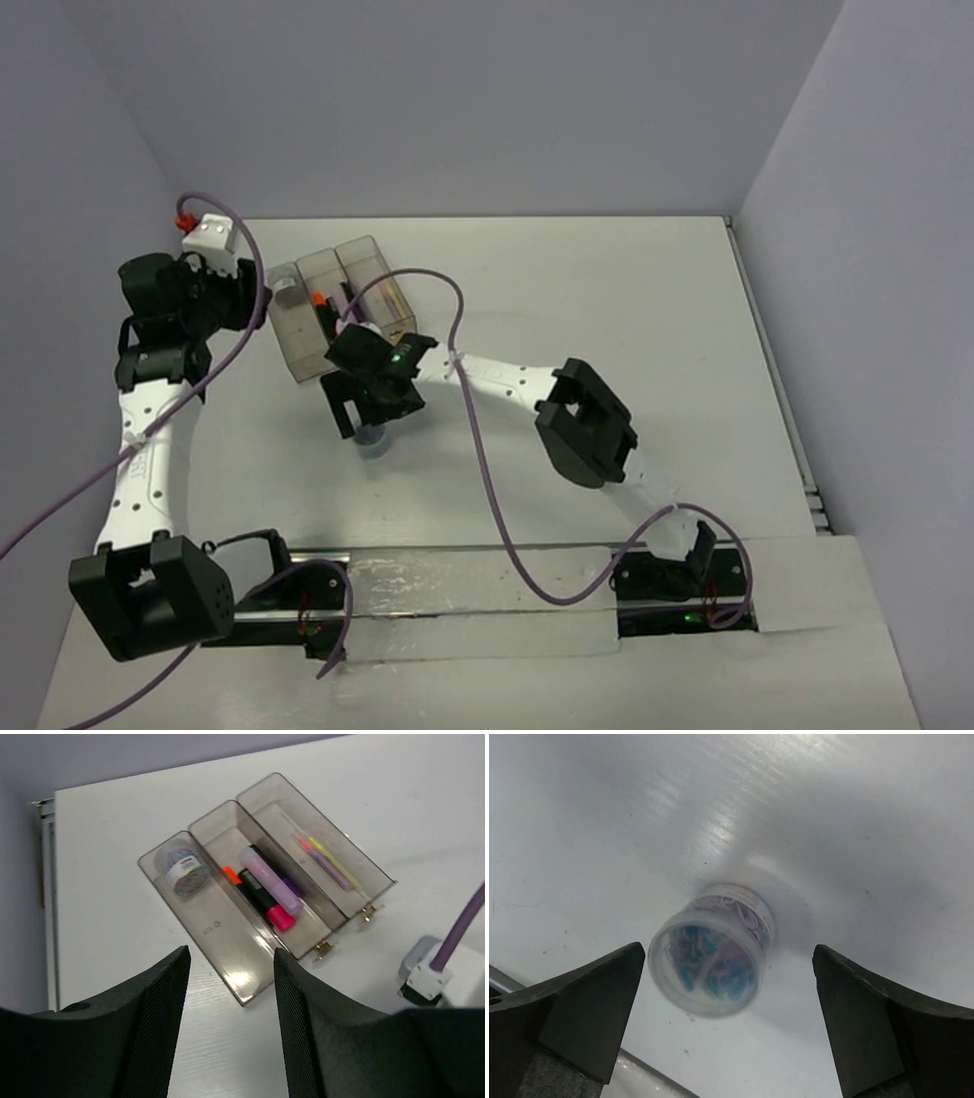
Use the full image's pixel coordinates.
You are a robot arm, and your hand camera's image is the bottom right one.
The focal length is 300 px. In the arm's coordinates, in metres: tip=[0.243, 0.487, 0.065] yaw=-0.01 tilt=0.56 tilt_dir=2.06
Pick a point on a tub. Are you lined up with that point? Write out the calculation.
Tub: pixel (709, 969)
Where the gripper would land: (726, 951)
Gap right in the picture ≈ -0.007 m
Gap up in the picture ≈ -0.008 m
Picture right, in the arm's axes = (cos(yaw), sin(yaw)) = (cos(-0.01), sin(-0.01)) = (1.000, -0.010)
Picture up, in the arm's axes = (-sin(yaw), cos(yaw)) = (0.010, 1.000)
Move = gap right × picture right + gap up × picture up = -0.007 × (1.000, -0.010) + (-0.008) × (0.010, 1.000) = (-0.007, -0.008) m
New position = tip + move = (0.243, 0.487) + (-0.007, -0.008) = (0.236, 0.479) m
Distance to move = √((-0.007)² + (-0.008)²) = 0.011 m
Lined up (within 0.02 m)? 0.011 < 0.02, so yes
